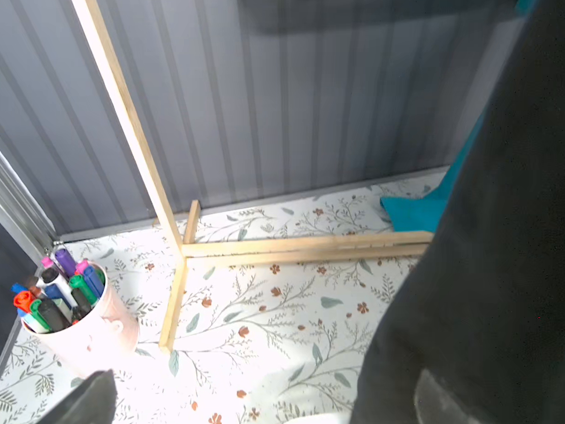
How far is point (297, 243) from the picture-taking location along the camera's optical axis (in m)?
0.48

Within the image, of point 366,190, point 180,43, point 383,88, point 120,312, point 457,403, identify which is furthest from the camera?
point 366,190

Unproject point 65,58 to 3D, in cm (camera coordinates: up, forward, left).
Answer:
(19.7, 40.3, 29.8)

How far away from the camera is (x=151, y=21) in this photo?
0.40 m

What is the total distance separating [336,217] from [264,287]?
18.8 cm

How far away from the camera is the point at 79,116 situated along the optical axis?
0.46m

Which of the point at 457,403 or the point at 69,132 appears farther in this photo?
the point at 69,132

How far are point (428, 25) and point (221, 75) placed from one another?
32.9cm

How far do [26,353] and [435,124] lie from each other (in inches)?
30.10

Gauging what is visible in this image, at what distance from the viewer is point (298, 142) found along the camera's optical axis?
579mm

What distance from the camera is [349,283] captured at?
18.76 inches

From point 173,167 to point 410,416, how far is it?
49.9 centimetres

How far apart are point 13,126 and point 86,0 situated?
0.31 meters

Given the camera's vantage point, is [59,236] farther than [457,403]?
Yes

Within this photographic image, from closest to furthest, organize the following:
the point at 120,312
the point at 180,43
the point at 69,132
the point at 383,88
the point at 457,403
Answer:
1. the point at 457,403
2. the point at 120,312
3. the point at 180,43
4. the point at 69,132
5. the point at 383,88

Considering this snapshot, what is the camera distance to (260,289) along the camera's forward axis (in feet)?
1.55

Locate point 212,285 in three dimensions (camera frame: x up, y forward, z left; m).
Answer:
(-0.108, 0.477, 0.111)

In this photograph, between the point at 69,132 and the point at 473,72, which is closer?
the point at 69,132

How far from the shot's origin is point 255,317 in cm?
44.0

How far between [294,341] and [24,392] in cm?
34.9

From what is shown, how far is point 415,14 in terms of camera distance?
480 mm

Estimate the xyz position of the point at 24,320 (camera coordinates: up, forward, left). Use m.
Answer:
(-0.103, 0.298, 0.263)

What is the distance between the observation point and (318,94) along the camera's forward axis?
527 mm
